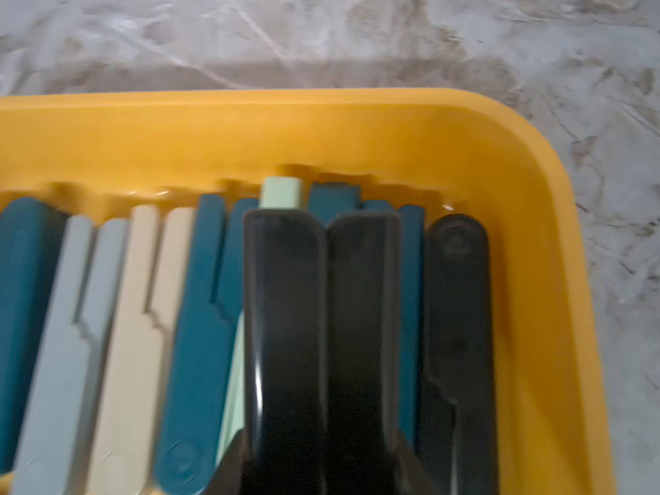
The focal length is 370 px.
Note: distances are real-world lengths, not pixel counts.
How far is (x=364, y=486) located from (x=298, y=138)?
0.481ft

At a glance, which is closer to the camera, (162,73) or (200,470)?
(200,470)

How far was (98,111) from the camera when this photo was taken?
0.591ft

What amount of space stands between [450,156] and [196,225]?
5.42 inches

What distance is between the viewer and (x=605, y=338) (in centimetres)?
19.7

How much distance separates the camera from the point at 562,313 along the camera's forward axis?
138 millimetres

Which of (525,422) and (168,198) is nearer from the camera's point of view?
(525,422)

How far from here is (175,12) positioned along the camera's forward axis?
0.283 meters

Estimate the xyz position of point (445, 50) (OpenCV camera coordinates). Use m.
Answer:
(0.078, -0.125, 0.249)

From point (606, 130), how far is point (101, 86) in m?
0.347

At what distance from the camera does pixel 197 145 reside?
19.7 cm

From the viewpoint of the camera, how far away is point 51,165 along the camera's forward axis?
22.5cm

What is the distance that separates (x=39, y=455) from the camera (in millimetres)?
176

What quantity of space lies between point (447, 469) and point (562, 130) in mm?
192

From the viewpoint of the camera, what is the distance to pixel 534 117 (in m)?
0.231

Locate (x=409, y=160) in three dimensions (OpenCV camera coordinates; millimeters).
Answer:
(41, -42, 190)

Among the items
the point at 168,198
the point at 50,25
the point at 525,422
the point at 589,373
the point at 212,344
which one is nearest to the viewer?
the point at 589,373
